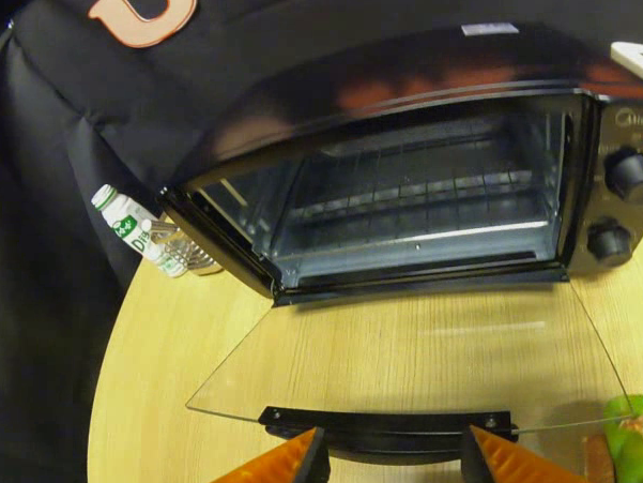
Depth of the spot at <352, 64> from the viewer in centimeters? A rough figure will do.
27 cm
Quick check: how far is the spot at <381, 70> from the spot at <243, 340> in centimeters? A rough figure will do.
31 cm
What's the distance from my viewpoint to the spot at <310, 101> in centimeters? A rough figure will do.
22 cm
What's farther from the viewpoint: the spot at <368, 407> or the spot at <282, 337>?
The spot at <282, 337>
